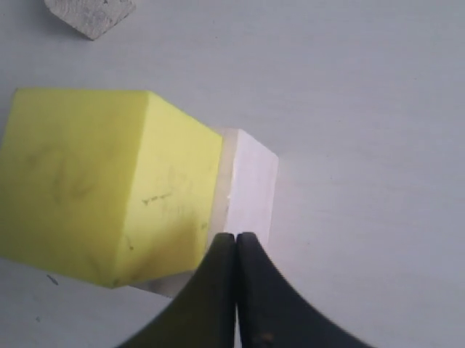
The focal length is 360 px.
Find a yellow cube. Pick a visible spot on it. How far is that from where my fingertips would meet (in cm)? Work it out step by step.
Where the fingertips would meet: at (235, 260), depth: about 12.0 cm
Yellow cube: at (109, 172), depth: about 11.4 cm
Ahead = object depth - fingertip depth = 11.4 - 12.0 = -0.6 cm
Right of the fingertips: about -4.0 cm
Down from the fingertips: about -3.0 cm
Total distance = sqrt(ahead^2 + right^2 + down^2) = sqrt((-0.6)^2 + (-4.0)^2 + (-3.0)^2) = 5.0 cm
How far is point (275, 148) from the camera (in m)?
0.24
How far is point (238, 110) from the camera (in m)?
0.26
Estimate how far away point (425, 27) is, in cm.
22.0
